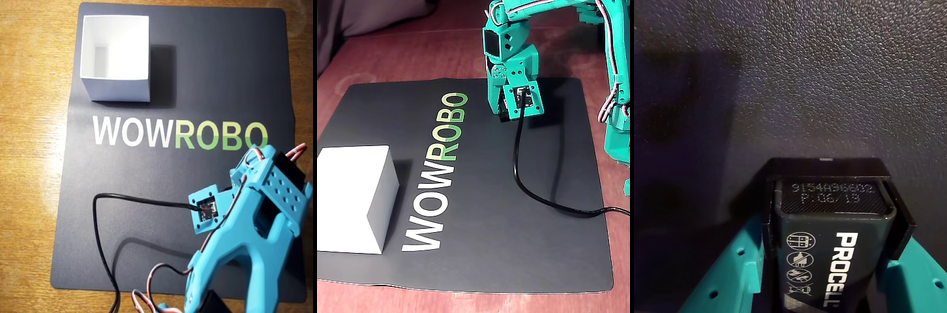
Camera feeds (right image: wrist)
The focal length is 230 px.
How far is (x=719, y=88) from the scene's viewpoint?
0.313ft

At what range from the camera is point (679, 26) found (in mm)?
85

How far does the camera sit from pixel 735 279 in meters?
0.077

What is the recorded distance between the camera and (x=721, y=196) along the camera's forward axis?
11.9 cm

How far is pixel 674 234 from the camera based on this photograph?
130 millimetres

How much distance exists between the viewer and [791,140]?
0.353 ft

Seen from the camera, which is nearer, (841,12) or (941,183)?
(841,12)

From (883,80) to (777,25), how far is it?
4.7 centimetres

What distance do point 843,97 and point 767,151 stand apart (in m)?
0.041

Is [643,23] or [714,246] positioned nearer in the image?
[643,23]

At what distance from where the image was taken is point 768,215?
87 mm

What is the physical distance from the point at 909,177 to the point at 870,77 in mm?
54

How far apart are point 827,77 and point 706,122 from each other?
0.056m

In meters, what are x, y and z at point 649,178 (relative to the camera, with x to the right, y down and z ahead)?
(-0.075, 0.012, 0.112)

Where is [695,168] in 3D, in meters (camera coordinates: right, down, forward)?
(-0.049, 0.006, 0.111)

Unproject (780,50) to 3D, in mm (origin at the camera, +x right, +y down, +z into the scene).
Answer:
(-4, -41, 91)

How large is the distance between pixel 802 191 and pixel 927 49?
0.071 meters

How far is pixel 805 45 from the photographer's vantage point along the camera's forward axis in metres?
0.091

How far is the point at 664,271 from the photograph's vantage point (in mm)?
145
